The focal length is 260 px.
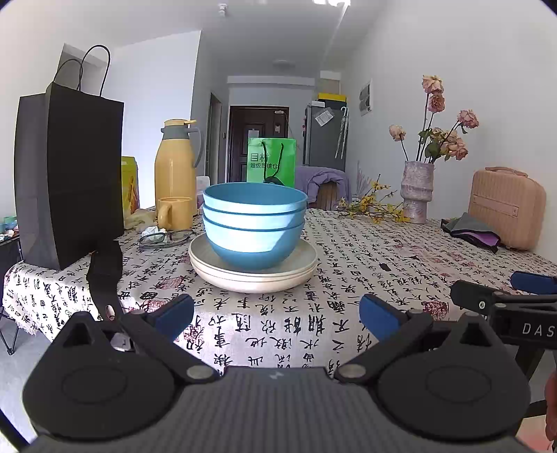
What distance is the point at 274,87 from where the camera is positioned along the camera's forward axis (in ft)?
15.236

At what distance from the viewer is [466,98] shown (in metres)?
0.898

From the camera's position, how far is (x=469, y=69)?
811 mm

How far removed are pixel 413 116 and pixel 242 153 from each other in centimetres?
399.6

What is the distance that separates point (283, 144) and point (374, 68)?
2.035 metres

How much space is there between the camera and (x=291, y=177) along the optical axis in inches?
35.34

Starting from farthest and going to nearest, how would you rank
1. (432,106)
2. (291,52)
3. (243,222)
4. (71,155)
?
(291,52) > (432,106) > (71,155) > (243,222)

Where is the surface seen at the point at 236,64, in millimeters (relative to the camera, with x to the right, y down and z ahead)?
(-696, -2847, 3719)

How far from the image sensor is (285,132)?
4.950 m

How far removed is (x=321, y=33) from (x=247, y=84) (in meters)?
2.334

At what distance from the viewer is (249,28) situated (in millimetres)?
2474

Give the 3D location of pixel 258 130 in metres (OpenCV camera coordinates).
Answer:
(-0.383, -2.040, 4.947)

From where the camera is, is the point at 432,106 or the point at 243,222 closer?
the point at 243,222

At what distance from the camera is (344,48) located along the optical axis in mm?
2709

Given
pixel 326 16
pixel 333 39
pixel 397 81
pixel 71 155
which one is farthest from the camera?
pixel 333 39

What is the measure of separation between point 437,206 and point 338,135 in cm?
230.1

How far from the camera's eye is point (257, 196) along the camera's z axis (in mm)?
435

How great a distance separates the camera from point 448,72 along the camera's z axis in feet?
3.285

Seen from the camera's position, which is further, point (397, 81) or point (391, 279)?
point (397, 81)

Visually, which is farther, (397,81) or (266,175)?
(397,81)

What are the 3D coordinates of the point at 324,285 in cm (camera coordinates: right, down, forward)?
(7.0, 7.8, 37.7)

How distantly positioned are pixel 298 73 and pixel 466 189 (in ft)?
13.391

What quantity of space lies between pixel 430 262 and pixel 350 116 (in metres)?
3.080
